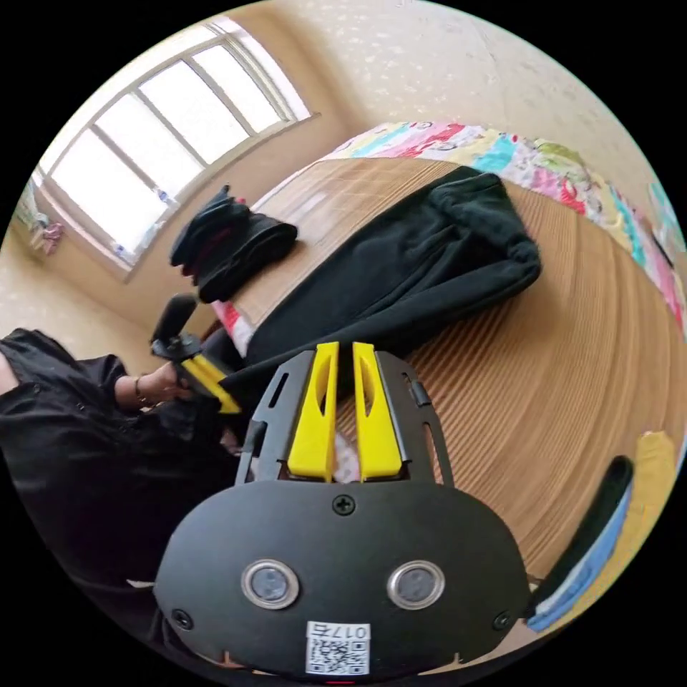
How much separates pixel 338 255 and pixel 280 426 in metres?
0.333

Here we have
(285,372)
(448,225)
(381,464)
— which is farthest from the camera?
(448,225)

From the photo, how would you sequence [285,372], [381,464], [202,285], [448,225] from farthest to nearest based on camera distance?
[202,285]
[448,225]
[285,372]
[381,464]

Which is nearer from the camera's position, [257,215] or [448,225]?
[448,225]

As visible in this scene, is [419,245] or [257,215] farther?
[257,215]

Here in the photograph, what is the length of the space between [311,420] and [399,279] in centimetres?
24.9

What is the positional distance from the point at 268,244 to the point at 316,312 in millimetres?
259

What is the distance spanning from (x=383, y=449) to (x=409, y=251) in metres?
0.298

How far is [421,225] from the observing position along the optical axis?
0.298m

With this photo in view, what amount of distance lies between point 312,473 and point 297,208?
2.382 feet

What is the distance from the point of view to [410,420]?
0.241ft

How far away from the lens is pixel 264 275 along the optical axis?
426 millimetres

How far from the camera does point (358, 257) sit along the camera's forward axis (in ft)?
1.032

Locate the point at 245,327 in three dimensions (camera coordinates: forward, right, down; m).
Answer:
(0.368, -0.195, -0.048)

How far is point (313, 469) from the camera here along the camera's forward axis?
0.059m

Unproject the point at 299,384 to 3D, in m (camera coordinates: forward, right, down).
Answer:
(0.088, -0.020, 0.015)

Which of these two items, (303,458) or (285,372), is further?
(285,372)

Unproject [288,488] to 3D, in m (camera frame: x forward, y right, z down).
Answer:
(0.047, -0.015, 0.038)

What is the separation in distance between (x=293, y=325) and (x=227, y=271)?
0.904ft

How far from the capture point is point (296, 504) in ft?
0.143

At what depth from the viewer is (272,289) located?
0.386 meters

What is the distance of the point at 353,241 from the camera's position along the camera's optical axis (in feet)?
1.109

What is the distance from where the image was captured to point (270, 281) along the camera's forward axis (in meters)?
0.404
